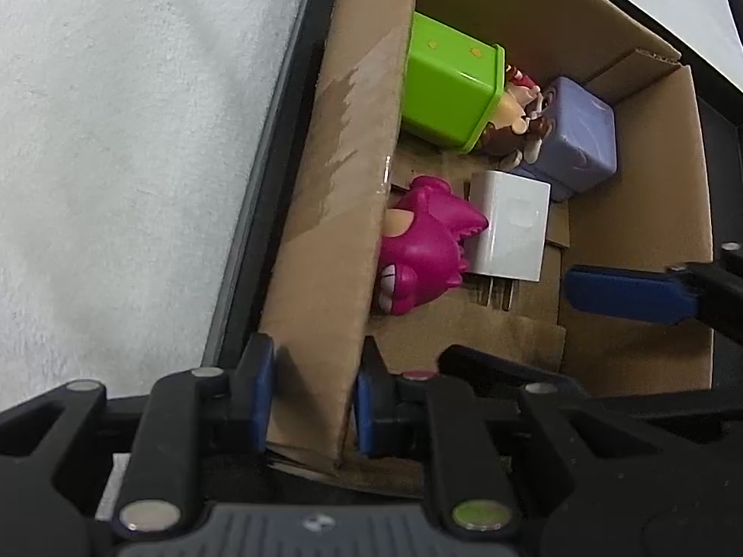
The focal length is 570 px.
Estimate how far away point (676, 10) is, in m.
0.444
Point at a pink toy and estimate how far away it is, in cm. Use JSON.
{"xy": [421, 260], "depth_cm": 20.3}
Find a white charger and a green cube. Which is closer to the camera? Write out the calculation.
White charger: at (514, 203), depth: about 24.4 cm
Green cube: at (456, 75), depth: about 22.1 cm
Compare the depths: 22.1 < 24.4
Answer: green cube
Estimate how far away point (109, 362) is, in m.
0.195
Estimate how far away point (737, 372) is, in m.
0.335
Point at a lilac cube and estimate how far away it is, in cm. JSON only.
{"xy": [578, 158], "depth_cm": 24.9}
